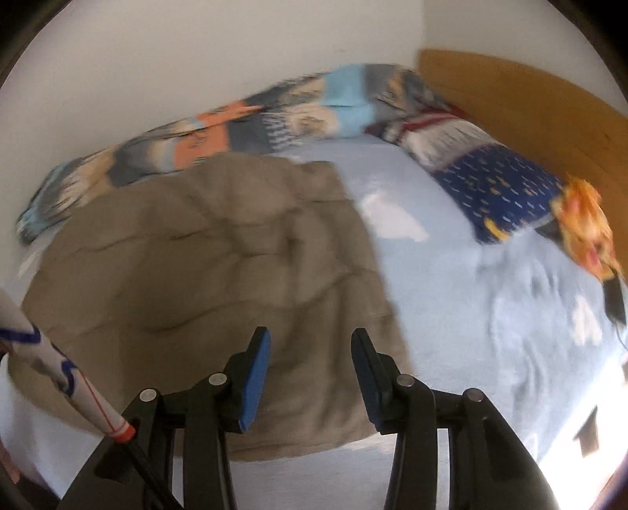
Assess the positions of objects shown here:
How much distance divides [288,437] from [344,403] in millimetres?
45

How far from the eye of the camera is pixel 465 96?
58.1cm

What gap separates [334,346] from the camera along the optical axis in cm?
15.9

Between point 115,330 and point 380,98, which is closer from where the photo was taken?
point 115,330

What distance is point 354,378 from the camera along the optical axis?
0.148m

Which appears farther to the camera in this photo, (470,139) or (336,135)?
(336,135)

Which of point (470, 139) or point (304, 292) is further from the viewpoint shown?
point (470, 139)

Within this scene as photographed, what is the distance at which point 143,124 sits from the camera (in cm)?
78.4

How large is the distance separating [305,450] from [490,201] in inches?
19.06

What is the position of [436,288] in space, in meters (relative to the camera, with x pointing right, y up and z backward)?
(0.156, -0.021, -0.269)

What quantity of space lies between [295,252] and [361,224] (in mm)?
71

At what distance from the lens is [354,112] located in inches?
22.08

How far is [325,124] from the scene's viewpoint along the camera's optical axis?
0.573 metres

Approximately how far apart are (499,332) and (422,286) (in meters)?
0.117

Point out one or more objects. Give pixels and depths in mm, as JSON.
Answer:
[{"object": "blue pillow", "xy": [499, 192], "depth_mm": 343}]

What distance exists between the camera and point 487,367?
0.190 meters

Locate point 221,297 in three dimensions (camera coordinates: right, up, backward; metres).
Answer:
(-0.065, -0.020, -0.169)

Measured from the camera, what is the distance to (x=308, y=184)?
243 millimetres
